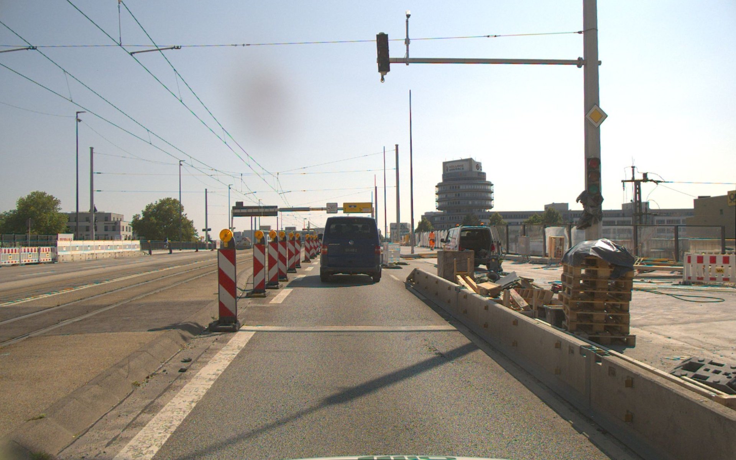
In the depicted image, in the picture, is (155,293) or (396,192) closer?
(155,293)

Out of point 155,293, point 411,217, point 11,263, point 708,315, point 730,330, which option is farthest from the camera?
point 411,217

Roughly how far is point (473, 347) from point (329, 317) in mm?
3570

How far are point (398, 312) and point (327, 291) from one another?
4290mm

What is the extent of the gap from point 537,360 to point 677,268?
2231 cm

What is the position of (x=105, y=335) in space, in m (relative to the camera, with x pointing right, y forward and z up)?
(-3.63, 8.36, -1.40)

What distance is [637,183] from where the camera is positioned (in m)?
44.7

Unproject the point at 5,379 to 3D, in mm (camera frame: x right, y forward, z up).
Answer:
(-3495, 5864, -1386)

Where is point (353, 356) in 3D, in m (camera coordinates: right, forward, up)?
(-0.26, 7.61, -1.53)

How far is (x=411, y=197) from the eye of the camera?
48.0 m

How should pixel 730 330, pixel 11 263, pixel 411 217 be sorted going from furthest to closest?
1. pixel 411 217
2. pixel 11 263
3. pixel 730 330

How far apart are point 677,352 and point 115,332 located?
7.47 m

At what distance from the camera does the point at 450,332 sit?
9.40m

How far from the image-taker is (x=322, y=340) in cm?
879

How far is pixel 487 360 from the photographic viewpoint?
24.3 ft

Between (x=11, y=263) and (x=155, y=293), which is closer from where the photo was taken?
(x=155, y=293)

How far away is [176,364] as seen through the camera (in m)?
7.07

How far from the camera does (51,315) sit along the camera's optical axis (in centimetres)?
1074

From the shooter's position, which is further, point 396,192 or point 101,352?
point 396,192

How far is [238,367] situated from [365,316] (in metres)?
4.58

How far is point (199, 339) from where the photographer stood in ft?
29.2

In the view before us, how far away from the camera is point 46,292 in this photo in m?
15.4

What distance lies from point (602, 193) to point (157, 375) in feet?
36.4
